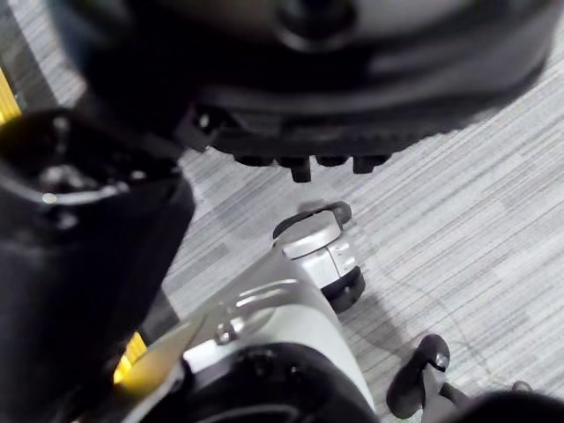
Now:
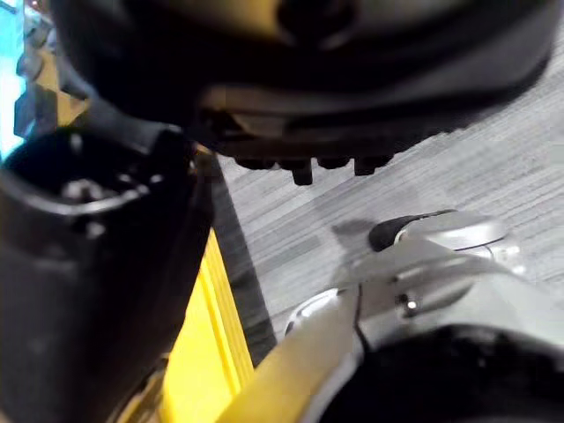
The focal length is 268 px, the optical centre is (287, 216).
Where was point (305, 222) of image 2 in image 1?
[210, 232]
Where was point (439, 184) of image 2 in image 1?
[319, 181]
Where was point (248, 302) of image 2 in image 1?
[166, 322]
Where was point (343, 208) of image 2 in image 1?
[243, 213]
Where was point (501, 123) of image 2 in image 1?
hidden
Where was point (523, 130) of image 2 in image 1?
hidden
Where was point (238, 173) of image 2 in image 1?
hidden
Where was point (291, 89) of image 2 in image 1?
on the gripper
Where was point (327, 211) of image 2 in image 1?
[229, 218]
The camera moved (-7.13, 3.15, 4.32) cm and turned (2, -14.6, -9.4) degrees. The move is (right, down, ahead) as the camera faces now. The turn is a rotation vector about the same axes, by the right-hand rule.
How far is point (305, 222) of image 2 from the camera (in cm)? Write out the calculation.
Same point in image 1: (210, 232)
Lens distortion: small
Without the rotation = (210, 232) rotated by (-2, 14.6, 9.4) degrees = (278, 234)
Shift in x = 278 - 305 = -27 px
Pixels from centre = 278 - 287 = -9 px
Depth = (focal length * move right - pixels from centre * move ahead) / shift = (268 * (-7.13) - (-9) * 4.32) / (-27) = (-1910.84 - (-38.88)) / (-27) = -1871.96 / (-27) = 69.3 cm
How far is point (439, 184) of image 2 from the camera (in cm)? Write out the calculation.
Same point in image 1: (319, 181)
Lens distortion: small
Without the rotation = (319, 181) rotated by (-2, 14.6, 9.4) degrees = (397, 200)
Shift in x = 397 - 439 = -42 px
Pixels from centre = 397 - 287 = 110 px
Depth = (focal length * move right - pixels from centre * move ahead) / shift = (268 * (-7.13) - 110 * 4.32) / (-42) = (-1910.84 - 475.2) / (-42) = -2386.04 / (-42) = 56.8 cm
